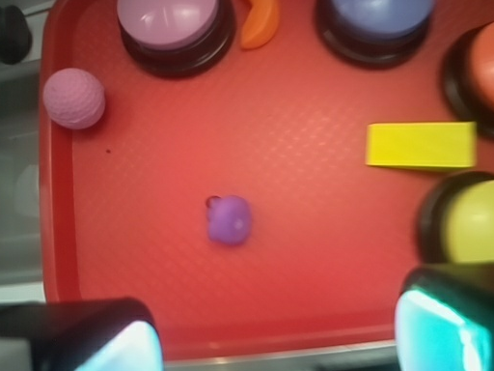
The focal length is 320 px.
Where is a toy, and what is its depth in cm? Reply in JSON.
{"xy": [228, 219], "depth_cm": 20.1}
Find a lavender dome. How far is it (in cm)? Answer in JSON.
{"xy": [168, 6], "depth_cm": 20.5}
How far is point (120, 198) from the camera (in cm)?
22.7
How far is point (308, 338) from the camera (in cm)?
20.8
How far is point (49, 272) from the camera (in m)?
0.208
